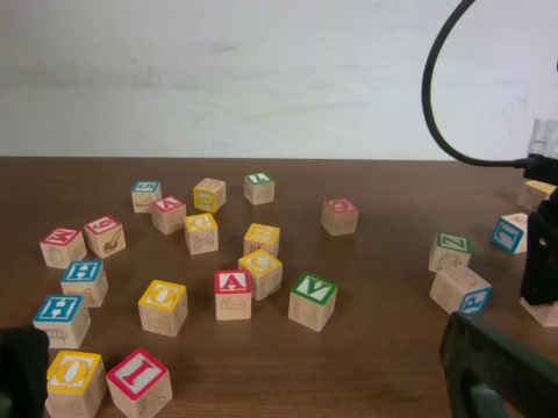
shallower of the cube at <314, 290> and the yellow corner block at <73, 366>:
The yellow corner block
width of the cube at <314, 290>:
39 millimeters
